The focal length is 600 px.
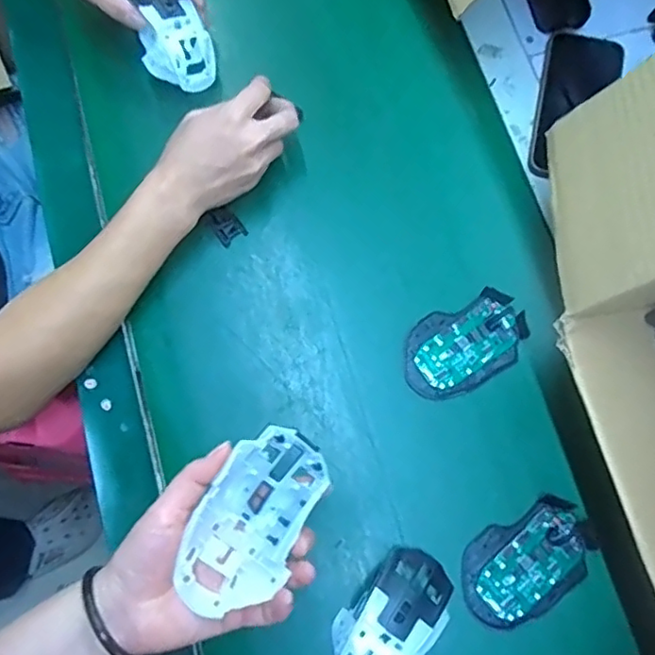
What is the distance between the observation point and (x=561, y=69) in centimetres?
61.7

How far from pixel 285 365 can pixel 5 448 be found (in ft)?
1.659

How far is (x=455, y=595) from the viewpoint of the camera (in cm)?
48.1

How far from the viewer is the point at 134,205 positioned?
1.629ft

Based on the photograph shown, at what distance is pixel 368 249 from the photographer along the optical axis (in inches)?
22.69

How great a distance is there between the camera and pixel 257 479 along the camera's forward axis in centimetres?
39.4

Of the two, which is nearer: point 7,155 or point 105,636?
point 105,636

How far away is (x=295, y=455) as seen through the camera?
1.304 feet

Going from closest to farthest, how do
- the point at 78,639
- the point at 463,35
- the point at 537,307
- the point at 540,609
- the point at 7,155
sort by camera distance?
the point at 78,639
the point at 540,609
the point at 537,307
the point at 463,35
the point at 7,155

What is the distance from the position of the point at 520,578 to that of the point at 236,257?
367mm

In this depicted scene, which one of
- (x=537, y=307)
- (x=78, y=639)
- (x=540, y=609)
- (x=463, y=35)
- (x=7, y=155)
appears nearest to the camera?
(x=78, y=639)

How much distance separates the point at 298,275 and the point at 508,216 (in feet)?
0.680

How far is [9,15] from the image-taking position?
665mm

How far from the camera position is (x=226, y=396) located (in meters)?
0.530

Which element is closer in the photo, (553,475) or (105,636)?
(105,636)

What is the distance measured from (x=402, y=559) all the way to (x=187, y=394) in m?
0.228

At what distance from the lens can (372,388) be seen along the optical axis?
20.92 inches

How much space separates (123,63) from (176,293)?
243mm

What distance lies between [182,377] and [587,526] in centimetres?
36.3

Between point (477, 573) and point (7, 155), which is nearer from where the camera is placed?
point (477, 573)

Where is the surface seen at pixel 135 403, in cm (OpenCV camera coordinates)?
(-16.8, 6.6, 52.6)

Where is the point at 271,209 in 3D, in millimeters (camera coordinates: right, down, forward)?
(-54, -112, 576)

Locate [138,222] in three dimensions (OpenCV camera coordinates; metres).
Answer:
(-0.156, -0.087, 0.497)
